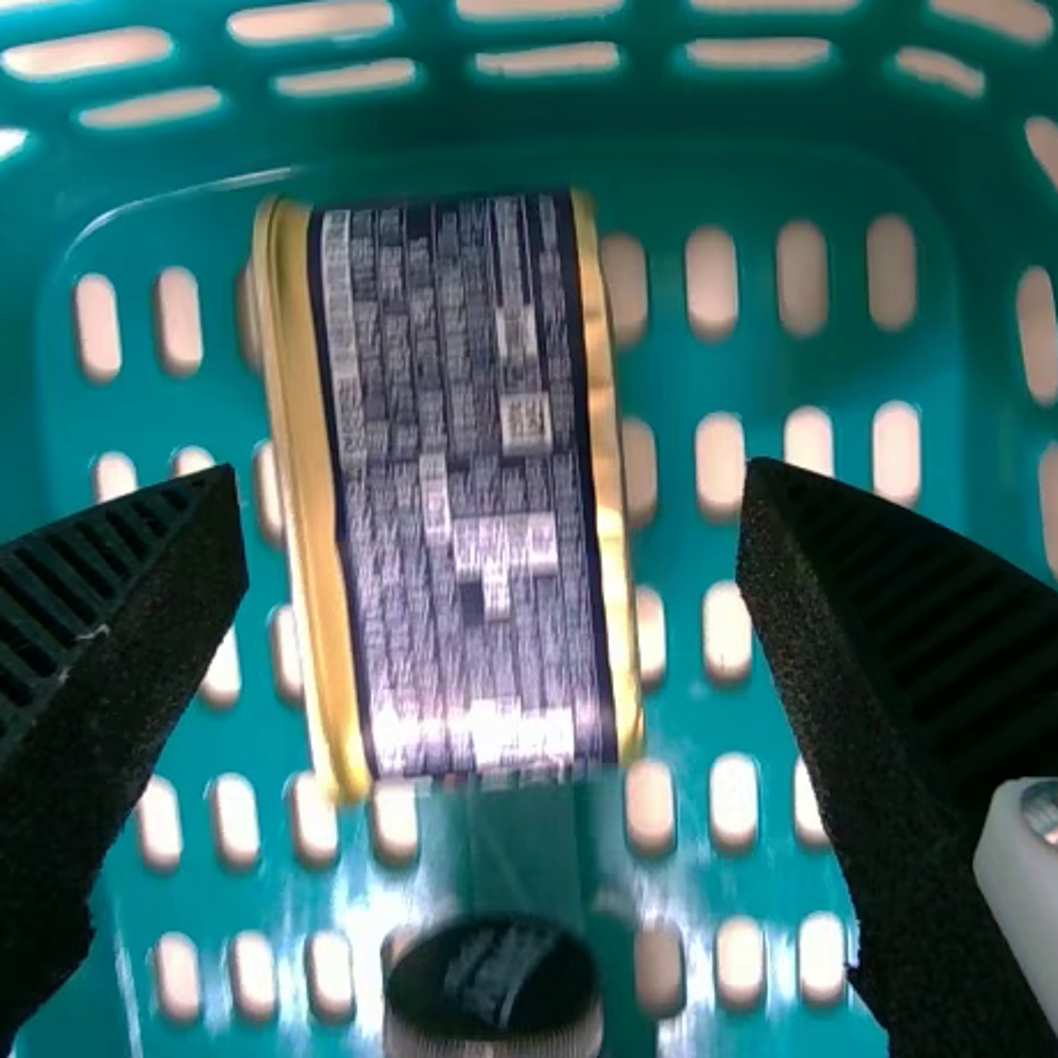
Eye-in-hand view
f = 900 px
| breadth of the can | 2.0 inches. |
| the can observed depth | 5.2 inches. |
| distance camera to the coffee bottle | 6.2 inches. |
| the can major axis length | 3.5 inches. |
